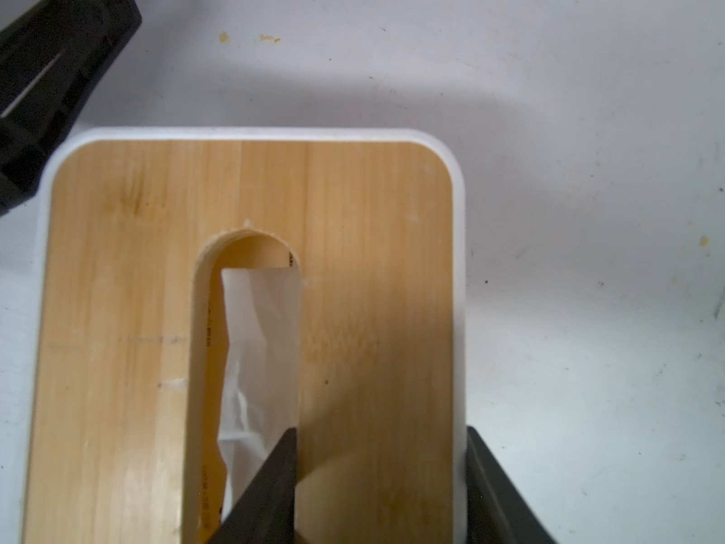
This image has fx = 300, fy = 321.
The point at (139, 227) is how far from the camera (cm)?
9.4 centimetres.
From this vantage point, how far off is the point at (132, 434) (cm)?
8.9 centimetres.
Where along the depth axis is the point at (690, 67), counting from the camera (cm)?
18.4 centimetres.
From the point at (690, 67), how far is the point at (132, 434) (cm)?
33.4 centimetres.
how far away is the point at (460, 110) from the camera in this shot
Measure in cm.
17.9 centimetres.
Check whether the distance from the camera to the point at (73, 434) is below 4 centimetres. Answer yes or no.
No.
